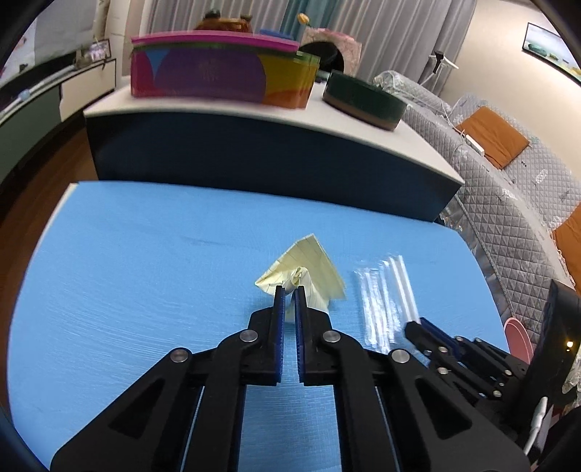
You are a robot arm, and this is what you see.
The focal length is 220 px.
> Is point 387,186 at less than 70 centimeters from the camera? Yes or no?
Yes.
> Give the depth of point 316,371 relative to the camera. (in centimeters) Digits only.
6.4
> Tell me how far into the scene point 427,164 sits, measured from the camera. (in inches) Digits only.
10.6
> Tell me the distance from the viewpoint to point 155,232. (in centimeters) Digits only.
20.0
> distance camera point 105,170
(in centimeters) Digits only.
22.3
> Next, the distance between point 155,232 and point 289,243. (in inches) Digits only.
5.6
